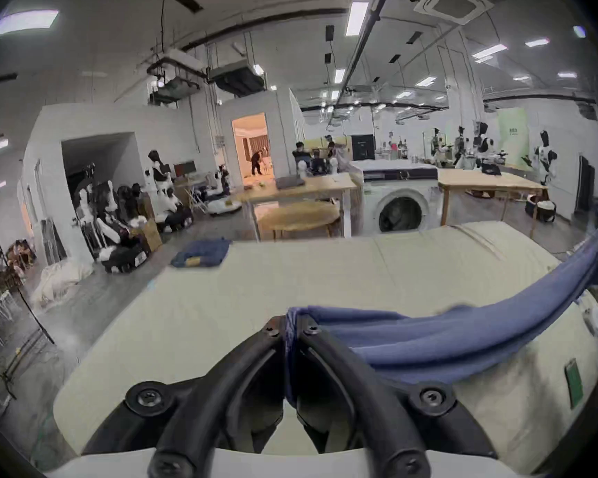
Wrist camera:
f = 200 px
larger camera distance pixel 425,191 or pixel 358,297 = Pixel 425,191
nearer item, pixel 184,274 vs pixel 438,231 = Pixel 184,274
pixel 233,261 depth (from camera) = 712 mm
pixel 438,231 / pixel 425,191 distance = 606 mm
